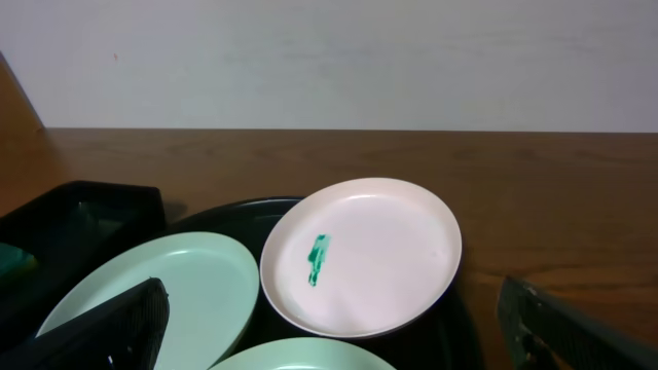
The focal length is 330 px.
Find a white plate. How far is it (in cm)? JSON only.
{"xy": [387, 222], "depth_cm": 33.7}
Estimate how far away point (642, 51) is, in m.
0.440
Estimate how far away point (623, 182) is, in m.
0.391
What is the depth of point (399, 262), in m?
0.299
